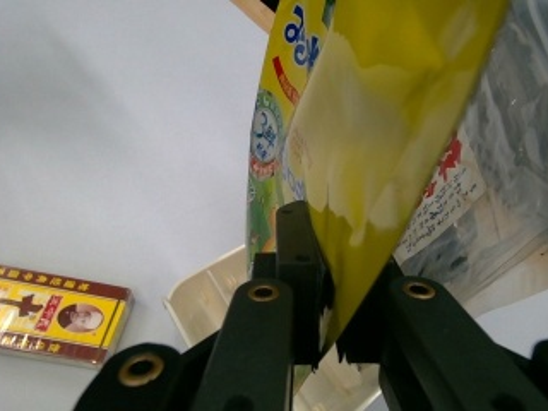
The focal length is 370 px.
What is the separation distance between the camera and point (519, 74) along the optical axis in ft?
0.51

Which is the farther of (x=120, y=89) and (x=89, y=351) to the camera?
(x=120, y=89)

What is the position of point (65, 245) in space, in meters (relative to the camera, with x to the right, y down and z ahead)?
(-0.187, 0.036, 0.339)

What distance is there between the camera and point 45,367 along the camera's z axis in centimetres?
28.2

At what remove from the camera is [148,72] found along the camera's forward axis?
0.49 metres

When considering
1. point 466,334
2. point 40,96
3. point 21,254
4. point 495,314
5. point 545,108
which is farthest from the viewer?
point 40,96

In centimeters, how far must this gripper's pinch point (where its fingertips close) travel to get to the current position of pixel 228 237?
26.5

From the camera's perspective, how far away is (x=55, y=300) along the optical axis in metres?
0.29

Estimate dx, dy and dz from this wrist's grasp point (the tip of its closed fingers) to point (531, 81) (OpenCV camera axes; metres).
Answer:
(0.095, -0.058, 0.039)

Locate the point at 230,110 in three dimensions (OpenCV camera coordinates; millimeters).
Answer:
(-55, -121, 476)

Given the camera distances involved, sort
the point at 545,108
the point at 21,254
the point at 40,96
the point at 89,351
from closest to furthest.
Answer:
the point at 545,108
the point at 89,351
the point at 21,254
the point at 40,96

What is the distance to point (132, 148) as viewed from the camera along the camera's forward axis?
0.42 meters

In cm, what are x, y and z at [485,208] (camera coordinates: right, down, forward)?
(9.5, 0.1, 16.4)

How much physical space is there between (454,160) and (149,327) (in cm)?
26.1

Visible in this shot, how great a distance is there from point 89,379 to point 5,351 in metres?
0.06

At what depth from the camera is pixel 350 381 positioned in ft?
0.86

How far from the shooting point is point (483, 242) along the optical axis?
6.39 inches

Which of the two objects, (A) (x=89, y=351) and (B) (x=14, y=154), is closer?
(A) (x=89, y=351)

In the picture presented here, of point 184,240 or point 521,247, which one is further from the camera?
point 184,240

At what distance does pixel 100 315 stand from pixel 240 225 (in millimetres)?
150

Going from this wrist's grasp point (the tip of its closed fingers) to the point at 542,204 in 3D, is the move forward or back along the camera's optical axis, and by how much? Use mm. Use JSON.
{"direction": "forward", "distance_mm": 29}

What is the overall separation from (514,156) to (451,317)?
122 millimetres

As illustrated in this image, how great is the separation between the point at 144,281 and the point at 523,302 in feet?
1.26

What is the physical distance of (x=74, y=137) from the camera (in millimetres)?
412

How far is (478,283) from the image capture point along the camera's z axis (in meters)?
0.16

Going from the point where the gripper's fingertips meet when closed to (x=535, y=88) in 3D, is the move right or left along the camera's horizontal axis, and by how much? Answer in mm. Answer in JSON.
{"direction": "right", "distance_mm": 95}

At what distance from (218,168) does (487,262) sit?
0.31 m
